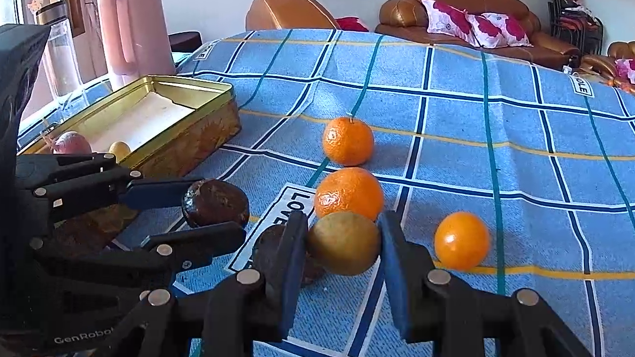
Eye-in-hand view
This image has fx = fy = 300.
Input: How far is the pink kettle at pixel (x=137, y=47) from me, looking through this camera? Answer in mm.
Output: approx. 404 millimeters
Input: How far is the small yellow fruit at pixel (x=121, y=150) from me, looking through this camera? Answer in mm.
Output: approx. 255 millimeters
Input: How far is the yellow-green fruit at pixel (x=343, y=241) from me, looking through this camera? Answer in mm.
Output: approx. 102 millimeters
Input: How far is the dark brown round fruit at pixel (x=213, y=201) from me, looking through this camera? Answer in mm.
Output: approx. 149 millimeters
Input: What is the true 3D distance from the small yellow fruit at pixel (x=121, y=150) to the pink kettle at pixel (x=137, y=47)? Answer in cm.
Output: approx. 25.2 centimeters
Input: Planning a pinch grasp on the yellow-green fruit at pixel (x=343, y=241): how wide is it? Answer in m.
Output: approx. 0.026 meters
